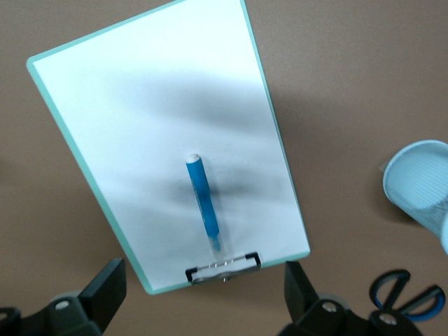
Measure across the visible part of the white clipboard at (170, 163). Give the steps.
True size ≈ 30.5 cm
Edge pixels: (131, 18), (202, 280)
Size in the image = √((202 − 131)² + (280 − 18)²) = 271 px
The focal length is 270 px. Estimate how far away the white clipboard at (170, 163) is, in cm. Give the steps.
Distance from the camera = focal length × true size ÷ size in the image = 270 × 30.5 ÷ 271 = 30.4 cm
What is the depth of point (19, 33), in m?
0.262
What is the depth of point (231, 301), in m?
0.365
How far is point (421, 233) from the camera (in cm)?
32.4
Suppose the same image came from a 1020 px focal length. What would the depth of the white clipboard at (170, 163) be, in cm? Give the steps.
Distance from the camera = focal length × true size ÷ size in the image = 1020 × 30.5 ÷ 271 = 114.8 cm
